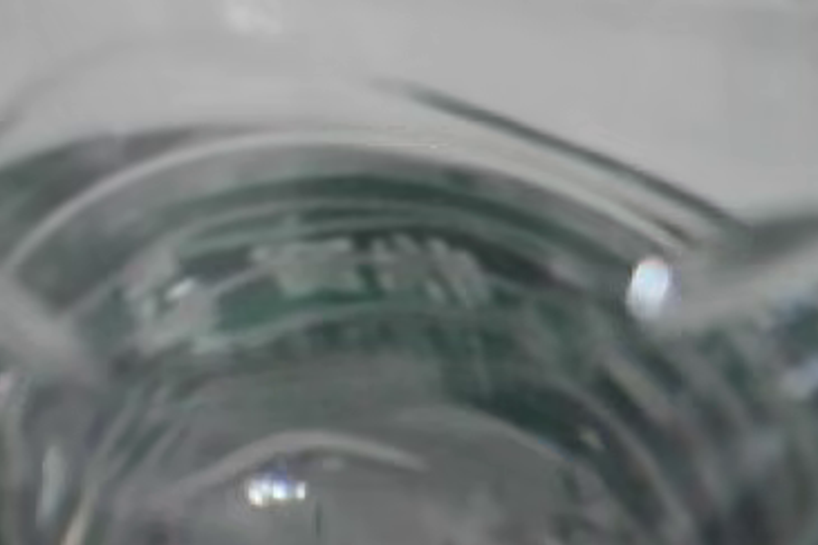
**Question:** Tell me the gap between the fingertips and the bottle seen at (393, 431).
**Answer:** About 72 millimeters.

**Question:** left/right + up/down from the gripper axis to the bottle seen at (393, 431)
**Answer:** 9 millimeters to the right / 31 millimeters down.

